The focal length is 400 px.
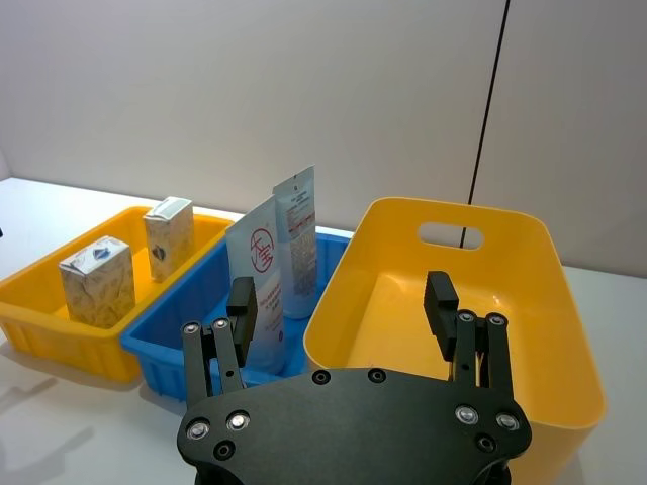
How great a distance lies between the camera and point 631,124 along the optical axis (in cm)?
47.4

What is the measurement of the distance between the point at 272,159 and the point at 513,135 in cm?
35.7

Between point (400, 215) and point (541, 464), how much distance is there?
0.285 metres

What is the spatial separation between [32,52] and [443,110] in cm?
69.8

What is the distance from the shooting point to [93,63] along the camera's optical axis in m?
0.657

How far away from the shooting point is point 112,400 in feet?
1.208

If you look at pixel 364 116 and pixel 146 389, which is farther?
pixel 364 116

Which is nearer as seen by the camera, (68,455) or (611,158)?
(68,455)

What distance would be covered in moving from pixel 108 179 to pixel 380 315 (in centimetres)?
62.2

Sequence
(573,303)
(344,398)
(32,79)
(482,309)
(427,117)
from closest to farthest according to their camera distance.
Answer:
(344,398)
(573,303)
(482,309)
(427,117)
(32,79)

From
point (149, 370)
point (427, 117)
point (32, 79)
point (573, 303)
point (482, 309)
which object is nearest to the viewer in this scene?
point (573, 303)

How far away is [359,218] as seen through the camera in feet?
2.135

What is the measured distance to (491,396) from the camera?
0.370ft

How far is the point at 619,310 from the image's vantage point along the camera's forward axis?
19.05 inches

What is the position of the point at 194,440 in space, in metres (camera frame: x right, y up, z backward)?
(-0.035, -0.054, -0.107)

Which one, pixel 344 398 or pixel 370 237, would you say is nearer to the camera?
pixel 344 398

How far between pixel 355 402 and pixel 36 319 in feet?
1.237

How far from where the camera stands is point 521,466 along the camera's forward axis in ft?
0.716

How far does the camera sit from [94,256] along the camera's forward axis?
380mm

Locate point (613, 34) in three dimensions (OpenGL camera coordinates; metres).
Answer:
(0.323, 0.231, -0.441)

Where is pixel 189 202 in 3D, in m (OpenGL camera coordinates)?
(-0.164, 0.047, -0.480)

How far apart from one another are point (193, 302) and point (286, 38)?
0.378 metres

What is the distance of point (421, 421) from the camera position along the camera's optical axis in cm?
10.7
